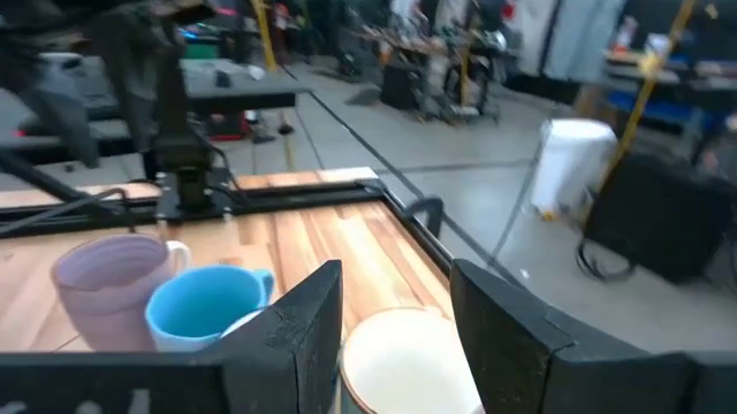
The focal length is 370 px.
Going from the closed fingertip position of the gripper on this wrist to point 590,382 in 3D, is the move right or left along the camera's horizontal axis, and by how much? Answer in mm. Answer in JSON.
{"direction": "right", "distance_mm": 21}

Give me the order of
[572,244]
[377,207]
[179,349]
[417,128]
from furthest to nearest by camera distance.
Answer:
[417,128] → [572,244] → [377,207] → [179,349]

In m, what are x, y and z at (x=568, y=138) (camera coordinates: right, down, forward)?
(1.335, -0.468, 2.431)

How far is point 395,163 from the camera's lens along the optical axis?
3.40 m

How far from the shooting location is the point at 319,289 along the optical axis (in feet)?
0.27

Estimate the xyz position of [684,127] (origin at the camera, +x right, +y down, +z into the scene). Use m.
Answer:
(2.943, -0.763, 3.391)

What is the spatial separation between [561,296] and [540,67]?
402.8cm

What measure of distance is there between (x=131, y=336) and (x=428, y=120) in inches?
188.32

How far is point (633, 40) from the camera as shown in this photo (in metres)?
3.41

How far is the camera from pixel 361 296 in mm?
532

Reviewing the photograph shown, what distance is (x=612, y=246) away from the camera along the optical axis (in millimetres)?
2210

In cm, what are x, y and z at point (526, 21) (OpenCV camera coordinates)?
(213.2, -249.0, 486.8)

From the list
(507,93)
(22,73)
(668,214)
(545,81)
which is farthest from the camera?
(507,93)

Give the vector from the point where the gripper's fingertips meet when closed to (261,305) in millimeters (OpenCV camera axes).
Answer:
(-99, 64, 210)

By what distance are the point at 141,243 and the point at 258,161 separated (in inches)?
108.87

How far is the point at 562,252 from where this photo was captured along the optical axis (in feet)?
7.58

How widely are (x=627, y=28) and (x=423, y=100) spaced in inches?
86.15

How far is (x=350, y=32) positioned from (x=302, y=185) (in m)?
4.96

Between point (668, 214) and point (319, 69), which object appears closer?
point (668, 214)

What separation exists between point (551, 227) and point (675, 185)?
0.81 m

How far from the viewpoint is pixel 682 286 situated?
6.772 ft

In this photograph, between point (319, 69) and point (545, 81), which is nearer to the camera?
point (545, 81)

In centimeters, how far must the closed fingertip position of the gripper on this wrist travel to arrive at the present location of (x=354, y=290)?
44.7

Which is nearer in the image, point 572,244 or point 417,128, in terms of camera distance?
point 572,244

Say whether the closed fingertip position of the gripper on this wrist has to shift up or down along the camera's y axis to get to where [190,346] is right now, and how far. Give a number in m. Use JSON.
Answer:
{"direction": "down", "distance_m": 0.082}

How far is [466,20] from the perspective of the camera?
14.719 ft

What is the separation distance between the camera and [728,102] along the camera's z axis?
7.060ft
